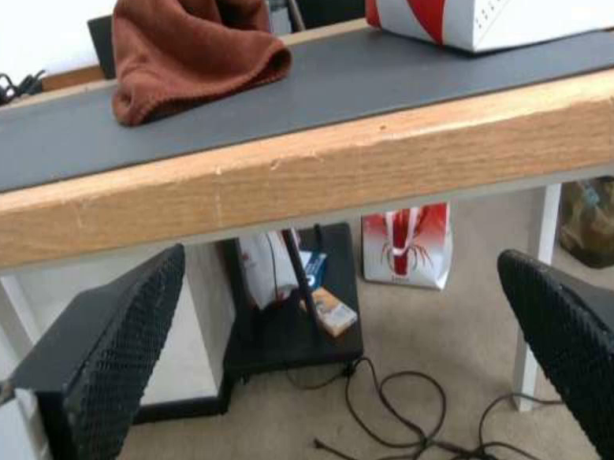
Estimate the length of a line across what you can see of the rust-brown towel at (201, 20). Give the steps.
Real size ≈ 12.5 cm
Edges: (114, 49), (263, 1)
Apparent size = √((263 − 114)² + (49 − 1)²) = 157 px
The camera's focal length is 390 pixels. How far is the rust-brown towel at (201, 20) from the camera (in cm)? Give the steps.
Depth = focal length × real size ÷ apparent size = 390 × 12.5 ÷ 157 = 31.1 cm
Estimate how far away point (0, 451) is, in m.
0.06
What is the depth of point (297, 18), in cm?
245.3
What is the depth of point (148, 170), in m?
0.18
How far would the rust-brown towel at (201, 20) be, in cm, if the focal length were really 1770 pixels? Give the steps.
Depth = focal length × real size ÷ apparent size = 1770 × 12.5 ÷ 157 = 140.9 cm
